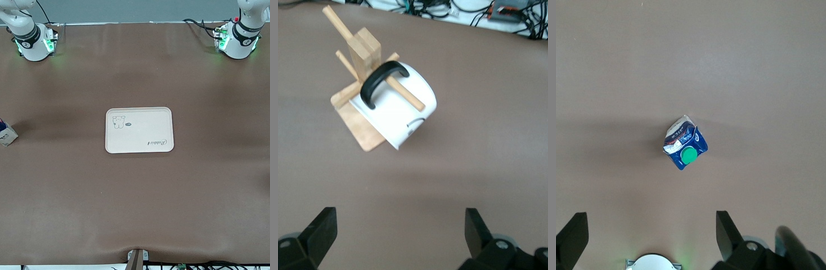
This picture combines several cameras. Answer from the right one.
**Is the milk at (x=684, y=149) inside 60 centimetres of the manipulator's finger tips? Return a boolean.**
True

